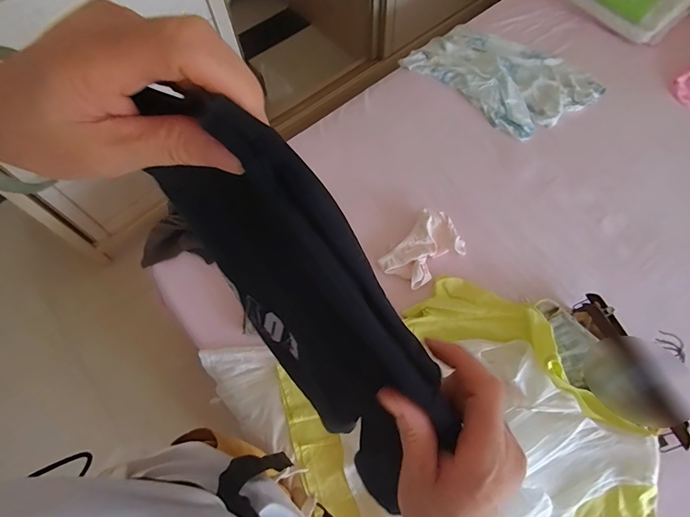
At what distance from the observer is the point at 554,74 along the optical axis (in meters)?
1.258

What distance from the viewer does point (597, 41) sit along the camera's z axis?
1312mm

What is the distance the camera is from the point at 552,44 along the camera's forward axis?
1.335m

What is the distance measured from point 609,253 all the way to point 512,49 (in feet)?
2.452

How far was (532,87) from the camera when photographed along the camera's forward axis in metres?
1.234

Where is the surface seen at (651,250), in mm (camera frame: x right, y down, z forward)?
(768, -19, 1002)

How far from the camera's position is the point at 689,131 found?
1.139 meters

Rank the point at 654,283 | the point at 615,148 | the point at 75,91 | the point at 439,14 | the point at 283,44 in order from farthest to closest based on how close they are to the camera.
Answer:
the point at 283,44 → the point at 439,14 → the point at 615,148 → the point at 654,283 → the point at 75,91

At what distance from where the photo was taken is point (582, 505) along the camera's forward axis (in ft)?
2.446

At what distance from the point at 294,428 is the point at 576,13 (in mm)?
1633

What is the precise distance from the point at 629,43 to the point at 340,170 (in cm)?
104.2

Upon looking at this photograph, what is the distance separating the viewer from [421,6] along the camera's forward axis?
175.8cm

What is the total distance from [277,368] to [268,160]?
0.795 m

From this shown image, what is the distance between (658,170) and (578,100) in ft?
0.984

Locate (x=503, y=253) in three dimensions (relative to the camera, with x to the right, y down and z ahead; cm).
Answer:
(41.3, -1.2, 104.5)

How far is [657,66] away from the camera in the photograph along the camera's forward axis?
49.70 inches

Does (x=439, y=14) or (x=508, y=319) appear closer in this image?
(x=508, y=319)

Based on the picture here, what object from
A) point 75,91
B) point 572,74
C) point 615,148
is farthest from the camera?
point 572,74

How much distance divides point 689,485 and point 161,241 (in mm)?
1292

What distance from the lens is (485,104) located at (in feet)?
4.016

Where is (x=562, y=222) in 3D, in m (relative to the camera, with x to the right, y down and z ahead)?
(0.575, -0.096, 1.060)

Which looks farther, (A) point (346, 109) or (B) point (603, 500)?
(A) point (346, 109)

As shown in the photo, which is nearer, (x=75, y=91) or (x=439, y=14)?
(x=75, y=91)
